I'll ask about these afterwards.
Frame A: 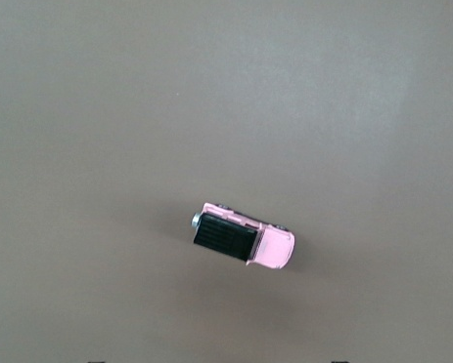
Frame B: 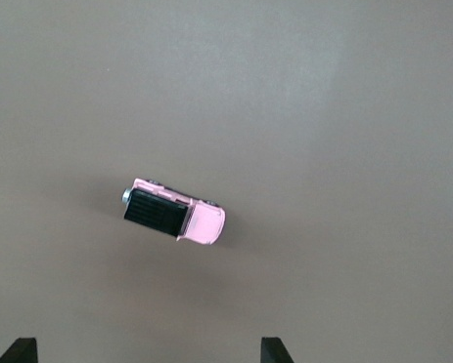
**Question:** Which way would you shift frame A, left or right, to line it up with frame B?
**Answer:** left

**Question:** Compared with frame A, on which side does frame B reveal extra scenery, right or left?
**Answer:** right

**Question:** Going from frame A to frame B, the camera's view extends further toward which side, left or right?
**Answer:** right

